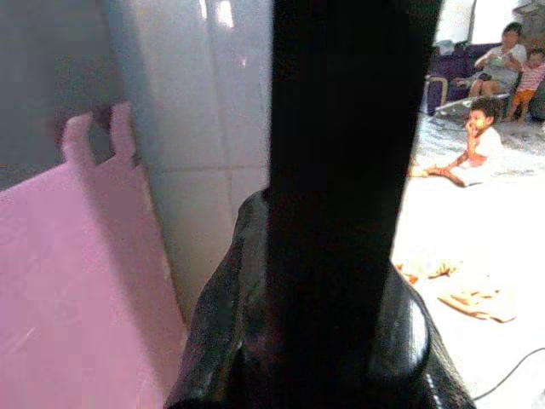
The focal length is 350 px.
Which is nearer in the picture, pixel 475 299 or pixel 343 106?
pixel 343 106

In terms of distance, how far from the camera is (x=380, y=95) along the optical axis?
0.205 ft

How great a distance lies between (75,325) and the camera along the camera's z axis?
293 millimetres

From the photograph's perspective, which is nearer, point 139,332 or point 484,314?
point 139,332

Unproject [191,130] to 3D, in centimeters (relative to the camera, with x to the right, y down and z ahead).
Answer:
(-12.0, -10.4, 50.1)

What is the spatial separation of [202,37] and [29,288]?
1.130 ft

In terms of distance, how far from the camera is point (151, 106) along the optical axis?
19.21 inches

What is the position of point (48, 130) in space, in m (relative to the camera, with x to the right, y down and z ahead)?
(-0.184, -0.059, 0.284)

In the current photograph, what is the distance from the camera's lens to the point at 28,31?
0.905ft

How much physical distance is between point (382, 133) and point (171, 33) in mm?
458

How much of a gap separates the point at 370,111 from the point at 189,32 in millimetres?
447

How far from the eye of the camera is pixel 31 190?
0.259 m

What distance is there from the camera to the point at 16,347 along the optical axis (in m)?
0.234

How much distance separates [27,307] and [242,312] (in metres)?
0.256

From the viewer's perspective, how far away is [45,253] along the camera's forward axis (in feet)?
0.875

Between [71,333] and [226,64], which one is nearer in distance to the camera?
[71,333]

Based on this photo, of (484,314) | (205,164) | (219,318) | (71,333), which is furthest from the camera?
(484,314)

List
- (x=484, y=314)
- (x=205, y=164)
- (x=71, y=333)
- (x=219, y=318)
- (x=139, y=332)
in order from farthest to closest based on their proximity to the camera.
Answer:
(x=484, y=314) → (x=205, y=164) → (x=139, y=332) → (x=71, y=333) → (x=219, y=318)

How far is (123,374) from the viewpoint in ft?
1.169

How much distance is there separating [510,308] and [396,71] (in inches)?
54.09

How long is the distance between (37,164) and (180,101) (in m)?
0.249

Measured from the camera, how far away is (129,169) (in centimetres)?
42.1

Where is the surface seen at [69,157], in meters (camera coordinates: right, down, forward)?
(-0.181, -0.041, 0.306)
